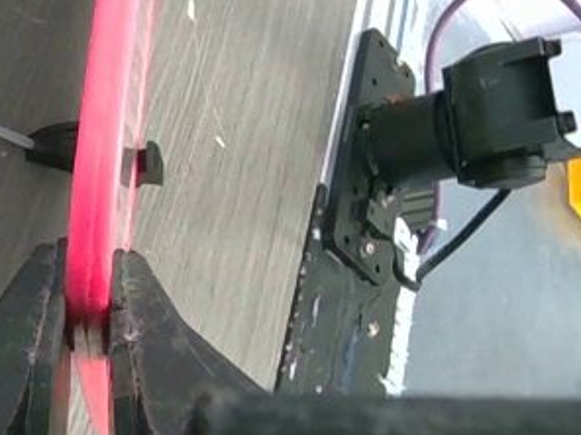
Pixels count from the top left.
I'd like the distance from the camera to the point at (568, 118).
54.6 cm
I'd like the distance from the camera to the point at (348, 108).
64.1 cm
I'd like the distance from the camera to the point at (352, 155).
62.3 cm
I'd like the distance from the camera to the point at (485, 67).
57.2 cm
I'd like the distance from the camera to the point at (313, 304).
56.8 cm
